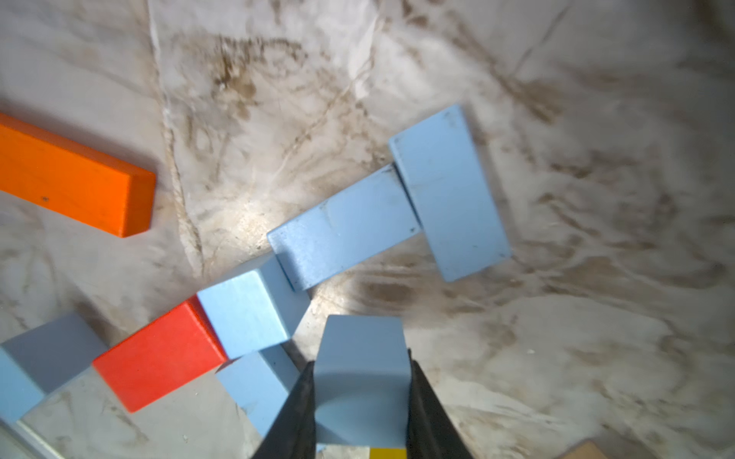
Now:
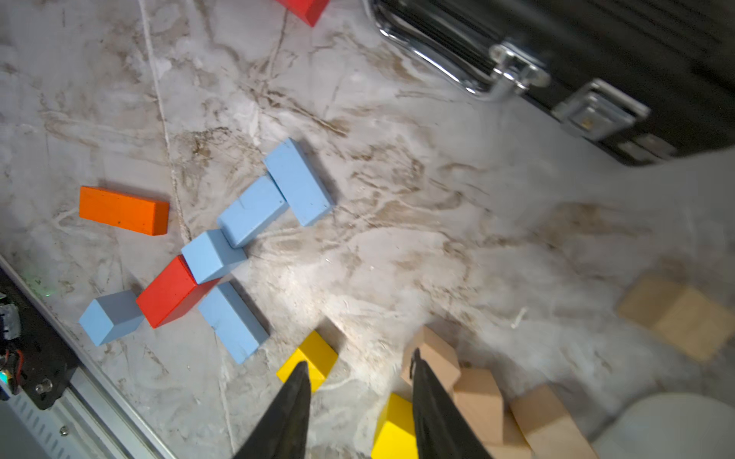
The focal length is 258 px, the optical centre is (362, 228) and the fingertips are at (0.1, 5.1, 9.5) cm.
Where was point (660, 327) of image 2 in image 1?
out of view
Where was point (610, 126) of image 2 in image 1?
out of view
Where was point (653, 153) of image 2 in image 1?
out of view
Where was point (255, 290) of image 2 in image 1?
[317, 351]
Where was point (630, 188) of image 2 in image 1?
out of view
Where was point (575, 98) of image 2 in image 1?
out of view
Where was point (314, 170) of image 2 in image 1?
[488, 181]
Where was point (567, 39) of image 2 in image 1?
out of view
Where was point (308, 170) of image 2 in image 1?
[484, 181]
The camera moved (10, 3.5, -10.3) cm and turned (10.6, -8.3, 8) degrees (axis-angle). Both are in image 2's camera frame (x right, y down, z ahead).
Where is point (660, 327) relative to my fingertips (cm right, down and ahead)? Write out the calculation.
Match in image 1: out of view, so can't triangulate
Depth: about 14.2 cm
Right of the camera: about 16.5 cm
Down from the camera: about 5.1 cm
Offset = (right, down, depth) - fingertips = (16.5, 5.1, 14.2) - (0.1, 5.1, 9.5) = (16.4, 0.0, 4.7) cm
Between the fingers? no
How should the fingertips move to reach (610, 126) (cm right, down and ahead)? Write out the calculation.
Match in image 1: out of view, so can't triangulate
Depth: about 13.1 cm
Right of the camera: about 12.6 cm
Down from the camera: about -4.8 cm
Offset = (right, down, depth) - fingertips = (12.6, -4.8, 13.1) - (0.1, 5.1, 9.5) = (12.5, -9.9, 3.6) cm
Between the fingers? no
